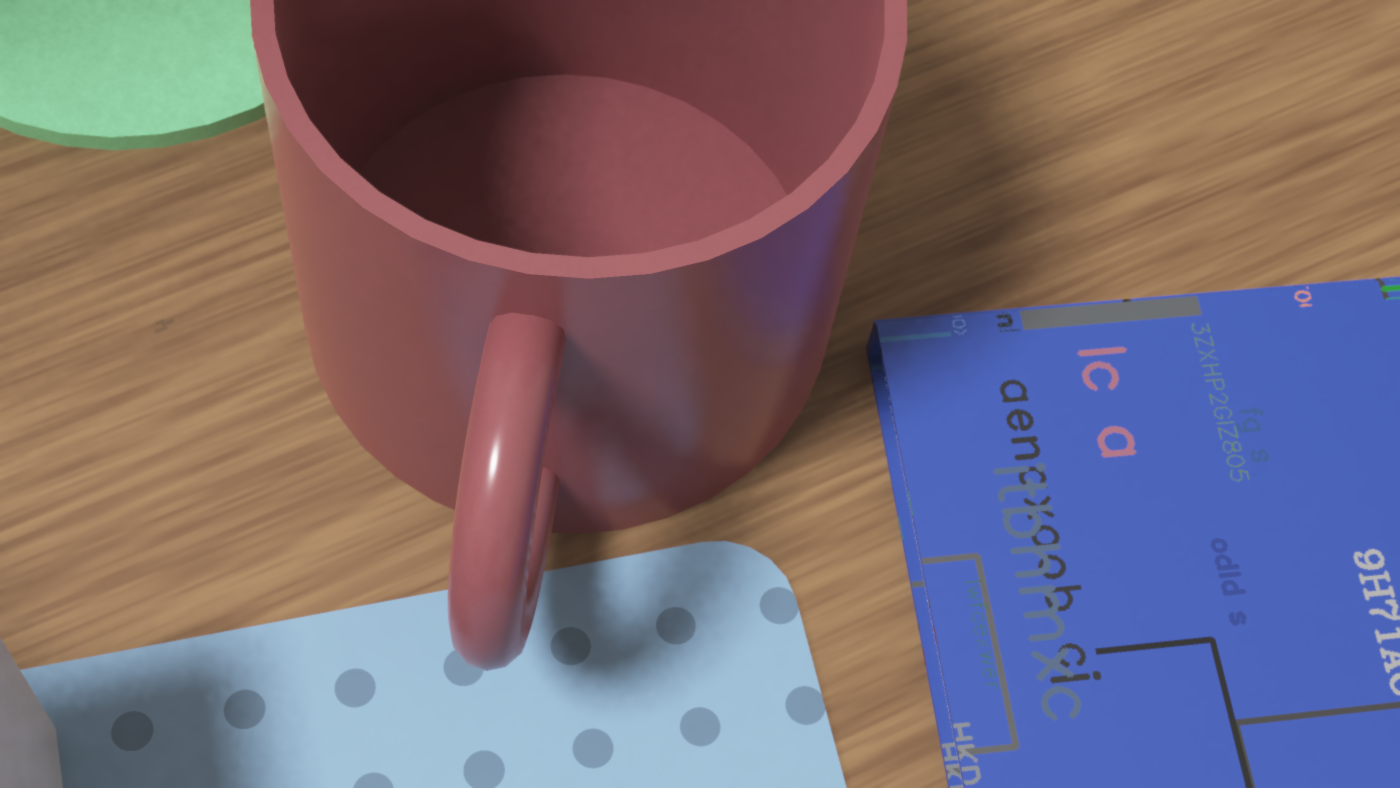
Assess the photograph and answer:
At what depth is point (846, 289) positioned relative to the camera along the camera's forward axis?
14.30 inches

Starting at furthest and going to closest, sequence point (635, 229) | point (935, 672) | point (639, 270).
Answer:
point (635, 229)
point (935, 672)
point (639, 270)

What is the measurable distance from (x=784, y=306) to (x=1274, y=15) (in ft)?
0.48

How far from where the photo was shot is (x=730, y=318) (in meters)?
0.29

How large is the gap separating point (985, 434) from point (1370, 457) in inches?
2.40

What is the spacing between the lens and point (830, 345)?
1.175 feet

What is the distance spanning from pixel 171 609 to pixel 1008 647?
125 mm

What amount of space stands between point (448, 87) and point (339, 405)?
0.06m

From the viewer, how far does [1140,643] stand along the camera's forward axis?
1.074 feet

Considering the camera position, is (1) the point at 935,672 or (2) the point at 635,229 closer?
(1) the point at 935,672

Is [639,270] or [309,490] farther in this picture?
[309,490]

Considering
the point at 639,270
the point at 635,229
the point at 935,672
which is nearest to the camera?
the point at 639,270

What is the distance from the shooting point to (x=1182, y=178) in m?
0.38

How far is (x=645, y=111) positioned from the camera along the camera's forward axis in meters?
0.37

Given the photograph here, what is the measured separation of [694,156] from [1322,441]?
112mm

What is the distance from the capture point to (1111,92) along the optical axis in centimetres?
38.5

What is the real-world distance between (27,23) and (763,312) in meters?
0.15

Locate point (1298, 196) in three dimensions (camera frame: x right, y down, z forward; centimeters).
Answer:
(10.3, -3.4, 37.8)

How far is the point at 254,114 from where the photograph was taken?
0.37 metres

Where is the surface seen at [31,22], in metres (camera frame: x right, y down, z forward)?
(-0.113, -0.063, 0.370)

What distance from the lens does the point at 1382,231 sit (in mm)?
376

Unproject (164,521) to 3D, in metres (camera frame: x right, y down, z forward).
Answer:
(-0.082, 0.020, 0.336)
